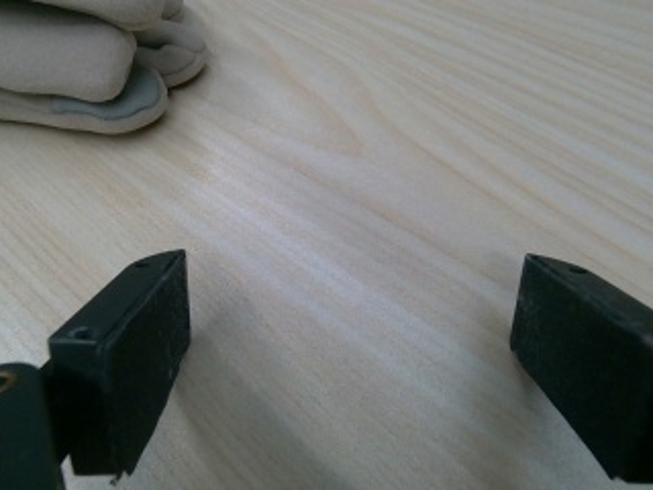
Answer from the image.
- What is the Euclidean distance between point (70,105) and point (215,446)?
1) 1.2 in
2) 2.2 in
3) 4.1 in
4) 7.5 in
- 3)
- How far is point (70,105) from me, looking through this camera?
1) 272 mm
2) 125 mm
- 2)
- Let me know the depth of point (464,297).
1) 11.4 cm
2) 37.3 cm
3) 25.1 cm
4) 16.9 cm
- 1)
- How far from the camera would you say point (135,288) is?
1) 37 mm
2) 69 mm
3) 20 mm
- 2)
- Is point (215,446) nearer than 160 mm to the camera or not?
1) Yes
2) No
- 1)
